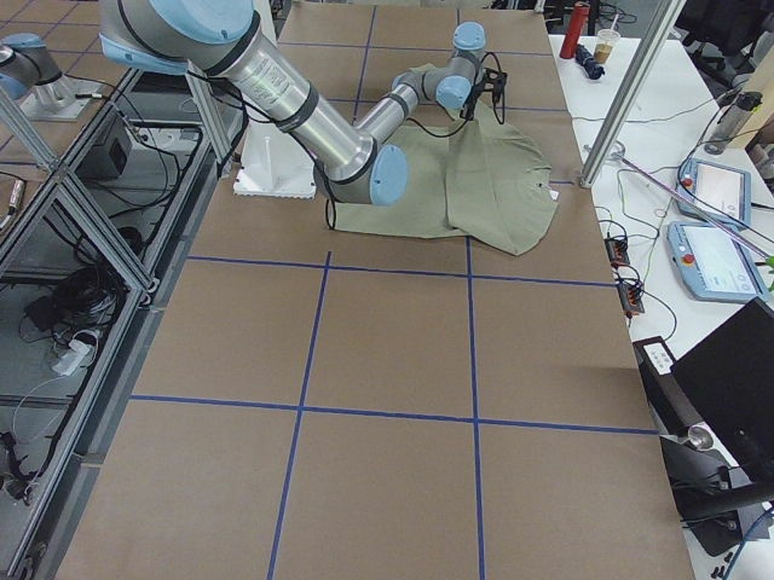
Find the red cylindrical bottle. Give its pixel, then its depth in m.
(576, 27), 1.958 m
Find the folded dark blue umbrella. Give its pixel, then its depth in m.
(584, 57), 2.031 m
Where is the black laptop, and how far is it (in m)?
(720, 390), 0.896 m
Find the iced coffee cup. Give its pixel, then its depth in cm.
(604, 44), 203.1 cm
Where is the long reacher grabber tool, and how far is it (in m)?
(618, 154), 1.681 m
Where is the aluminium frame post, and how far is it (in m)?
(663, 21), 1.023 m
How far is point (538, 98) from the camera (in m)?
1.725
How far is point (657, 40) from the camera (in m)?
1.048
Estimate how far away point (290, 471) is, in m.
0.939
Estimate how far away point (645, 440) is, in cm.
97.8
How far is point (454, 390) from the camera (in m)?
1.046
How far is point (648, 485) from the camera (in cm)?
92.9
